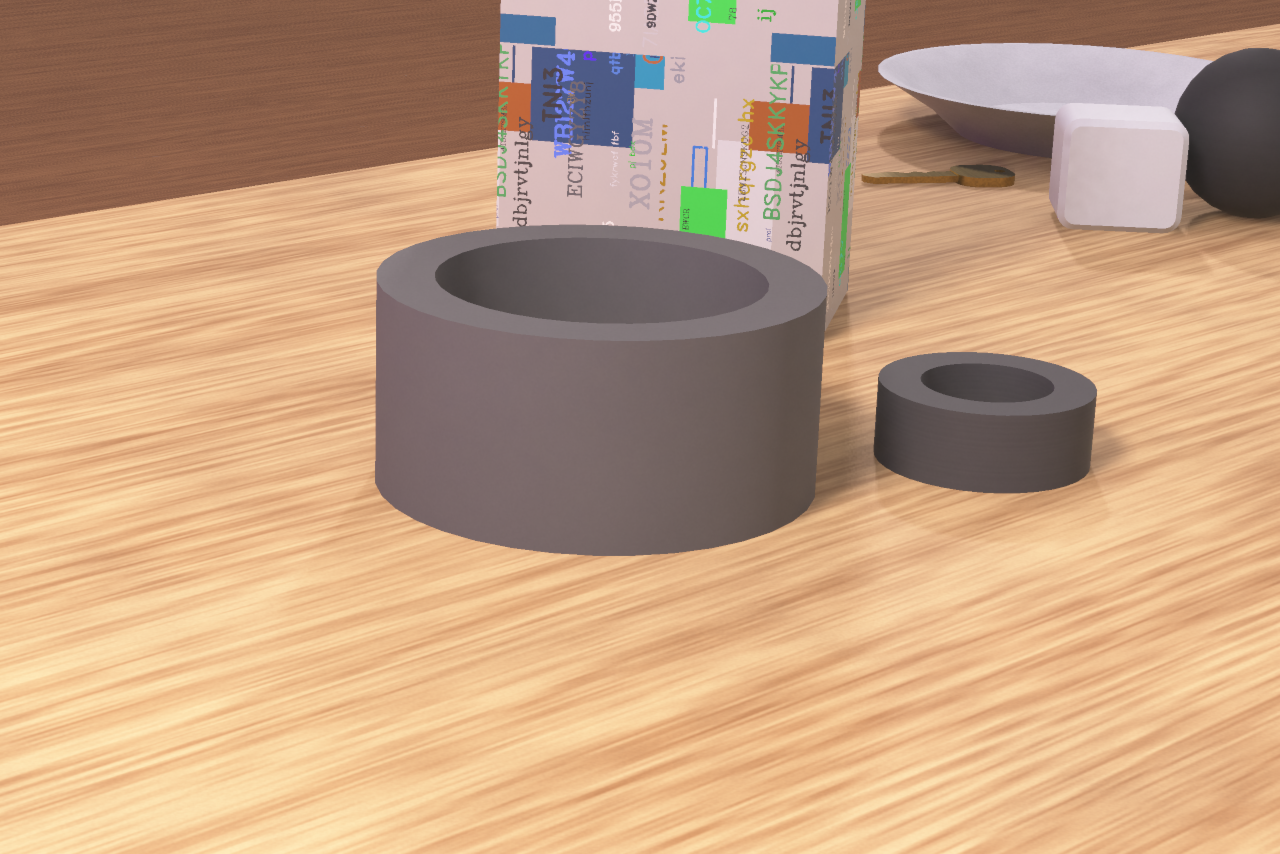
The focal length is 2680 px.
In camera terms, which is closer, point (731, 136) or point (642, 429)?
point (642, 429)

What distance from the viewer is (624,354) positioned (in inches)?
22.06

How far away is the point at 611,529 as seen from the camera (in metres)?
0.572

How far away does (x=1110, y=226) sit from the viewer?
2.870 feet

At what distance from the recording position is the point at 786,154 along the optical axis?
72.1 centimetres

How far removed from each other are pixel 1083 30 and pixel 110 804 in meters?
4.723

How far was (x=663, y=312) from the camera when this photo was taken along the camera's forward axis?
25.44 inches

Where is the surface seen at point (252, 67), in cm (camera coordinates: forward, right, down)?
(435.1, -63.0, -58.5)

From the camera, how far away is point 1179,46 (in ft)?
4.042

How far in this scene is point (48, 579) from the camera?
0.549 m

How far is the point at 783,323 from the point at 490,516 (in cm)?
7.6

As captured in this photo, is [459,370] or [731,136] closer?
[459,370]

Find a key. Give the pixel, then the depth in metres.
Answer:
(955, 175), 0.936 metres

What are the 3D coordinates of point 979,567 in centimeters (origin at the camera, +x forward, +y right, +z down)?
(57.6, 7.3, 3.0)

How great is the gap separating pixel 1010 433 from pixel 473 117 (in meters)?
3.459

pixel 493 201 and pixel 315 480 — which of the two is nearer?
pixel 315 480

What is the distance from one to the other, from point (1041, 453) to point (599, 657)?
0.485ft

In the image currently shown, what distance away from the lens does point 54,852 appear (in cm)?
43.5
